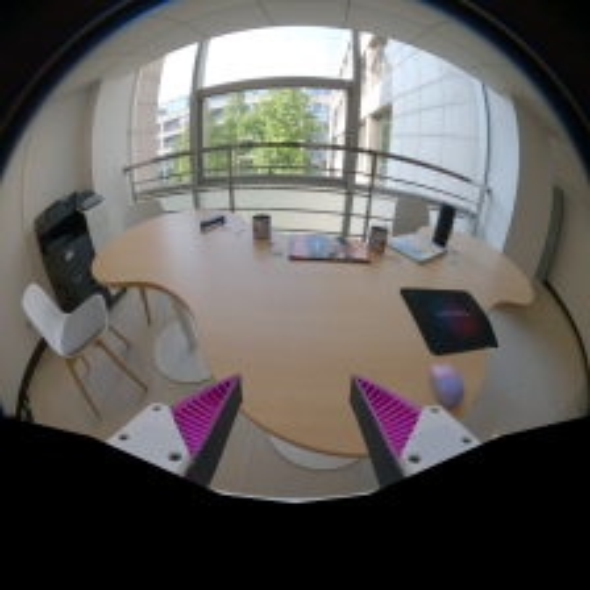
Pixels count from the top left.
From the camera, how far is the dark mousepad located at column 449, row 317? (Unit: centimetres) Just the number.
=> 52.0
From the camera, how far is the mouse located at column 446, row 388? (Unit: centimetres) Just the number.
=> 32.7
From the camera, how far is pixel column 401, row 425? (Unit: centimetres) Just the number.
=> 8.8
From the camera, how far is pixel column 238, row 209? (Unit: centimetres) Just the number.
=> 212.0
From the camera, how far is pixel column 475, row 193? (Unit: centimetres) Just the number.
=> 173.0
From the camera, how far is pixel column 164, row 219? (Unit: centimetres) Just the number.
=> 113.0
